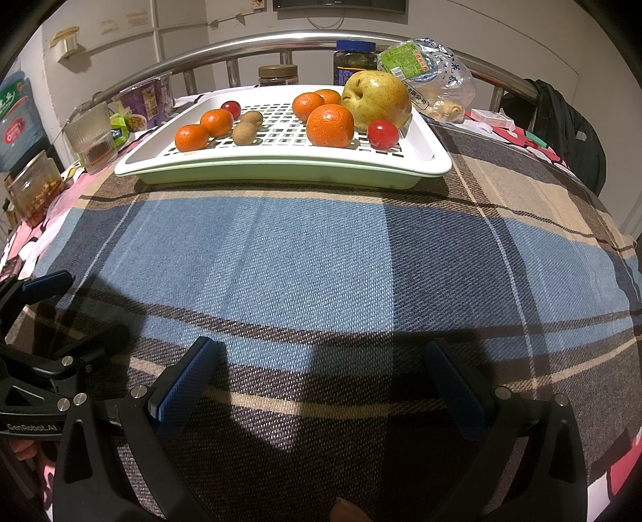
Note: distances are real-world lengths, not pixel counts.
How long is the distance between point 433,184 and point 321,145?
0.342 ft

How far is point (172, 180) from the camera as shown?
0.621ft

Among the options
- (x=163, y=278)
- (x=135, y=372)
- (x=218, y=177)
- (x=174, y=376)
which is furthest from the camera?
(x=218, y=177)

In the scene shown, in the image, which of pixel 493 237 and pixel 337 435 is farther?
pixel 493 237

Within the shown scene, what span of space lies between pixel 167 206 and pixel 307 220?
12.5 cm

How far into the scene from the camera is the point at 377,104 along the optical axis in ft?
0.617

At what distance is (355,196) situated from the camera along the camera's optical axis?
178 mm

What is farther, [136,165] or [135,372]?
[136,165]

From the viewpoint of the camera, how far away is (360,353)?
4.31 inches

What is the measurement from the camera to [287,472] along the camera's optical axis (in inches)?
2.99

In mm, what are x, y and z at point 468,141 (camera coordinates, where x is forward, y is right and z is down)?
(272, 215, -181)

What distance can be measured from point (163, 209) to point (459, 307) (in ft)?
0.758

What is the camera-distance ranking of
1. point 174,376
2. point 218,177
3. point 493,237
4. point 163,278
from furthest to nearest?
point 218,177
point 493,237
point 163,278
point 174,376

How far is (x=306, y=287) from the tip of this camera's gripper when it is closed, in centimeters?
2.7

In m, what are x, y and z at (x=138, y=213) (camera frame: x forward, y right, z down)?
(0.176, -0.164, -0.050)

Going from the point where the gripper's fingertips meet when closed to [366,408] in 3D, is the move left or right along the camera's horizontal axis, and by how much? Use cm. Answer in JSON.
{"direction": "right", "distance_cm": 2.0}

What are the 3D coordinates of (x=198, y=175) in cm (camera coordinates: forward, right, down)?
(18.2, -10.3, -7.9)

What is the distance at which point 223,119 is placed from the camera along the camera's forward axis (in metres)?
0.216

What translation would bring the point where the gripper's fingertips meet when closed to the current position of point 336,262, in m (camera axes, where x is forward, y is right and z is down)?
(0.013, 0.009, -0.040)

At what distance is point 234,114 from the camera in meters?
0.258

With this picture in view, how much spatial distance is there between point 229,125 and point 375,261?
0.715ft

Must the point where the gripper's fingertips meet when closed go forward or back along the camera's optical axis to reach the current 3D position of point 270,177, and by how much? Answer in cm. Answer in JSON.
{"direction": "forward", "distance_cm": 5.3}

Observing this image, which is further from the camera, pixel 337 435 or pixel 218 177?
pixel 218 177

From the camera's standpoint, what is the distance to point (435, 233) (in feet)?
0.515

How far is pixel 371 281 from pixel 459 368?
0.069 m

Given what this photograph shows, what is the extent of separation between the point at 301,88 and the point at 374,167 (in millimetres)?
261

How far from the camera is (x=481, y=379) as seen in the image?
0.066 m
